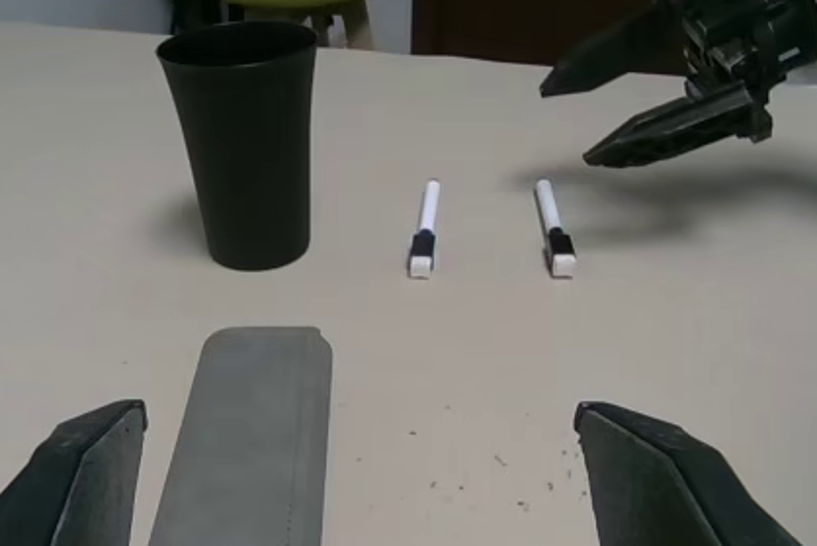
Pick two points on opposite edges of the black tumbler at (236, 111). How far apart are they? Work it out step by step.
True size ≈ 13.2 cm
Endpoints: (236, 24), (236, 269)
Size in pixels = 269 - 24 = 245 px
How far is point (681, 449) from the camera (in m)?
0.097
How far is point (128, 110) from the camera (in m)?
0.662
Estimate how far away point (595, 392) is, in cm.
33.6
